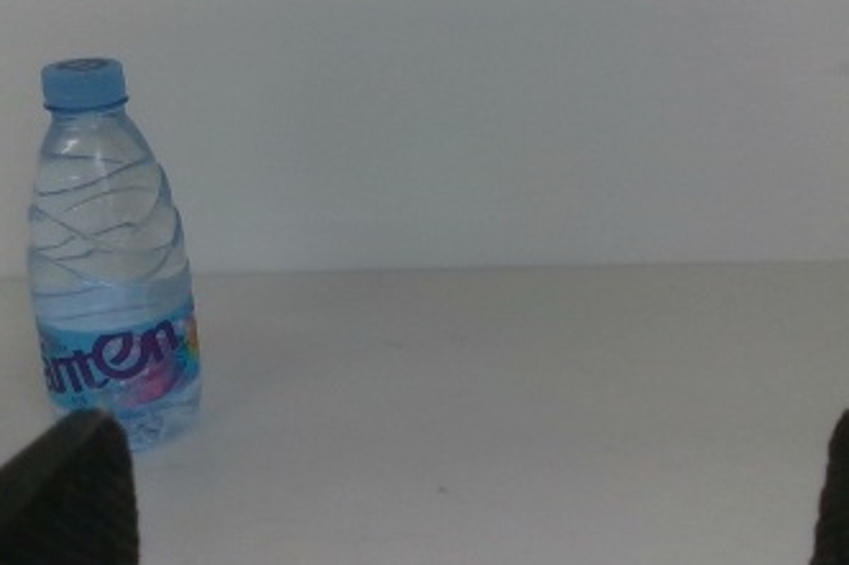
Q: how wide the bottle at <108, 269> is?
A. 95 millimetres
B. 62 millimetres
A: B
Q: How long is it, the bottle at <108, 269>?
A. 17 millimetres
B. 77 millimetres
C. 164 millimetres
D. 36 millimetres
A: C
